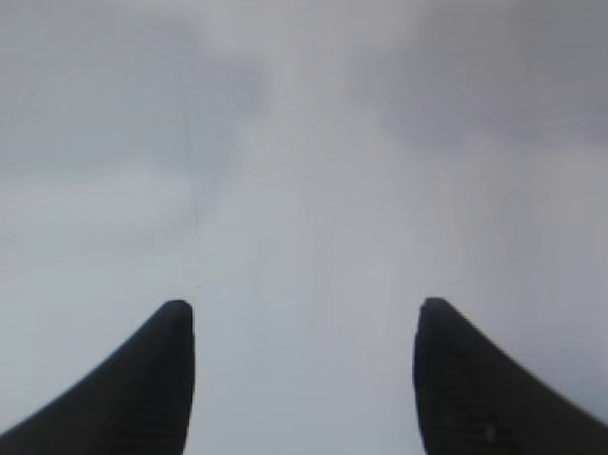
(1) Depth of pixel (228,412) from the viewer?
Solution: 10.4 inches.
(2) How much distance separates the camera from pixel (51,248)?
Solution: 9.5 inches.
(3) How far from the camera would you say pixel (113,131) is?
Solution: 9.3 inches.
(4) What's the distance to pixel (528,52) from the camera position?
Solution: 9.8 inches.
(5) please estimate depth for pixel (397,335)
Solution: 10.5 inches.
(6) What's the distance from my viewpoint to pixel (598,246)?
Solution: 10.6 inches.
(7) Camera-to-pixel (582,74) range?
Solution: 10.0 inches.
